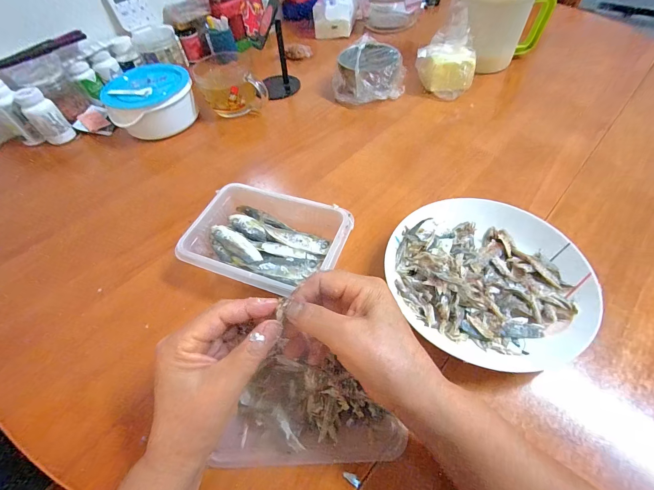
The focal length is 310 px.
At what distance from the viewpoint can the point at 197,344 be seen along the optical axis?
0.225 metres

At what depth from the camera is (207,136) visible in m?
0.587

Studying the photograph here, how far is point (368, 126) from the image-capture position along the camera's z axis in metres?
0.547

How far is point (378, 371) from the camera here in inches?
7.64

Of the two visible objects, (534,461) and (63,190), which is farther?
(63,190)

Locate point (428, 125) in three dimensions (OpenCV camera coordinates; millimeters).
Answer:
(179, -210, 540)

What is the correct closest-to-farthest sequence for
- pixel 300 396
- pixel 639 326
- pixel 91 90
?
pixel 300 396 < pixel 639 326 < pixel 91 90

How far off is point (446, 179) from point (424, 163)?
45mm

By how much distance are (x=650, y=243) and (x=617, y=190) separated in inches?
3.65

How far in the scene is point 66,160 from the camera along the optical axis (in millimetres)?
574

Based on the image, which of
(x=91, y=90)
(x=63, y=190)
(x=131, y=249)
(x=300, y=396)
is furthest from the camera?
(x=91, y=90)

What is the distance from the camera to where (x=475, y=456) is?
0.186 m

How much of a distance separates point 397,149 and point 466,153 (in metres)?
0.107

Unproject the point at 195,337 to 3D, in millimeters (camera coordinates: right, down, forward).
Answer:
(-95, 68, 224)

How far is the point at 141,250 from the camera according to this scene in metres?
0.414

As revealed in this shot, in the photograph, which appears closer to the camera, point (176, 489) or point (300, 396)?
point (176, 489)

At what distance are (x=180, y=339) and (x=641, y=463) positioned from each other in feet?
1.216

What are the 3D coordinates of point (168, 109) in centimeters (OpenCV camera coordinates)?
(-28.2, -24.2, 54.7)

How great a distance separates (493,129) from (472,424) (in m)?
0.490

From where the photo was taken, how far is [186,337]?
0.723 feet

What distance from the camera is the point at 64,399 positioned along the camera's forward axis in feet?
1.016

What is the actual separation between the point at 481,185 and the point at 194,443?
45.2 centimetres

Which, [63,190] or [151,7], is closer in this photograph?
[63,190]
